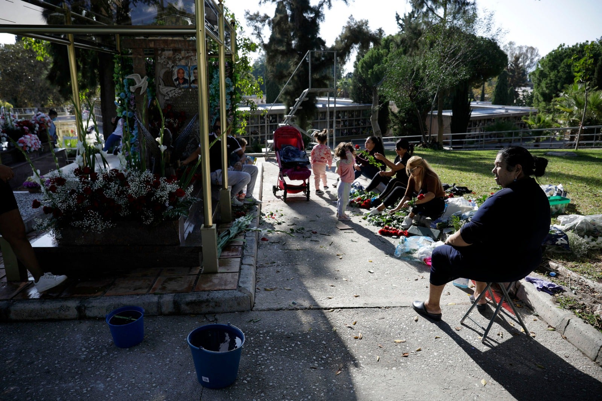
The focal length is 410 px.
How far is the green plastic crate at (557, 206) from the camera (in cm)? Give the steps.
Edges: (548, 200), (570, 200)
Physical size ≈ 35.0 cm
Size in the image = 570 - 548 = 22 px
Depth = focal length · physical size / size in the image = 410 · 35.0 / 22 = 652.3 cm
